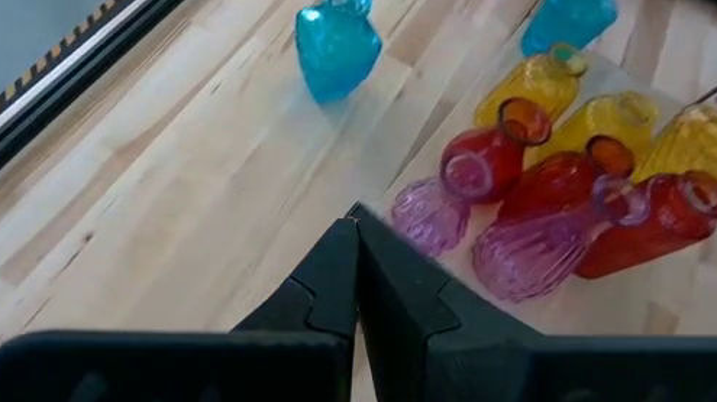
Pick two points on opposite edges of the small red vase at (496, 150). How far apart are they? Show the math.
Real size ≈ 5.0 cm
Edges: (472, 130), (520, 170)
Apparent size = √((520 − 472)² + (170 − 130)²) = 62 px
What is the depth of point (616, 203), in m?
0.29
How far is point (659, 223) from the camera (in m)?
0.32
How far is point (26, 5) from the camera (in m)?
1.61
